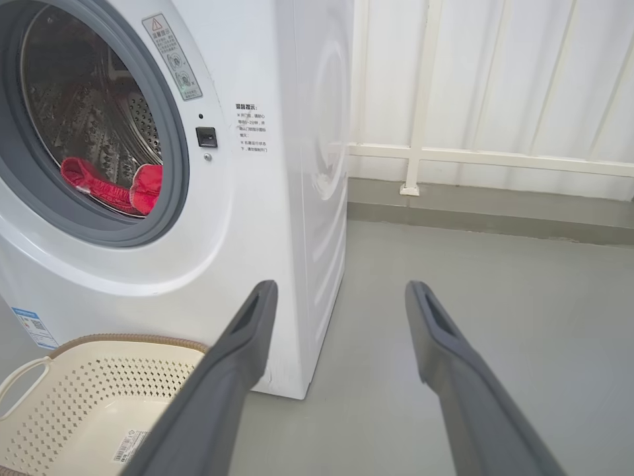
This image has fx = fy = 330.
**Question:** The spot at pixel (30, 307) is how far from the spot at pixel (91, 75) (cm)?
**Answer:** About 42.2 centimetres apart.

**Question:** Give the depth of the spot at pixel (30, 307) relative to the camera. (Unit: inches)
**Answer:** Looks like 22.3 inches.

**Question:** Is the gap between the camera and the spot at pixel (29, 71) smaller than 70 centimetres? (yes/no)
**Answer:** Yes

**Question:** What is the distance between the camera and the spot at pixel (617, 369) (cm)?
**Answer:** Roughly 55.6 centimetres from the viewpoint.

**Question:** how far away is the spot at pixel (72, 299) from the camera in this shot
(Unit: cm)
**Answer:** Roughly 52.2 centimetres.

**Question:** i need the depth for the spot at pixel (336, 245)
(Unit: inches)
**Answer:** Roughly 24.5 inches.

